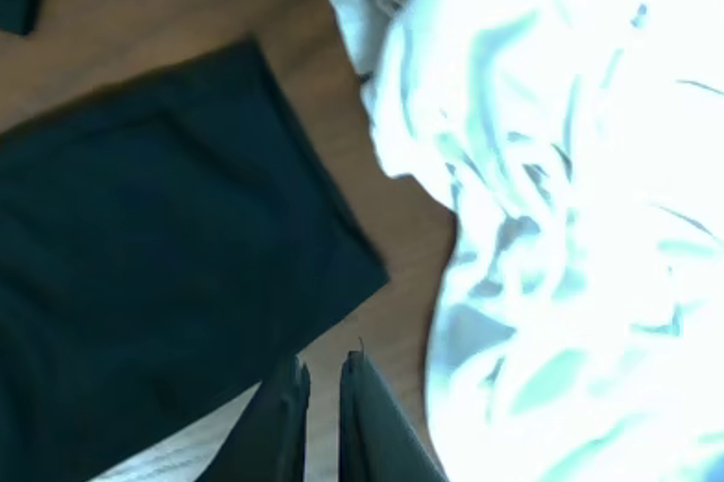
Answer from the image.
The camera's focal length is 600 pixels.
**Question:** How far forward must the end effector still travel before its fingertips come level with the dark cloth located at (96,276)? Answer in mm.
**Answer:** roughly 142 mm

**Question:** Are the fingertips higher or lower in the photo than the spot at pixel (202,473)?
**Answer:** higher

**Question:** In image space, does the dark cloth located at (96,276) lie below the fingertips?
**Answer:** no

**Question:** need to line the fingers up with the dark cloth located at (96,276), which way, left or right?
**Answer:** left

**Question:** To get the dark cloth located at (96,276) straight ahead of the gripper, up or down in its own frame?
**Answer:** down

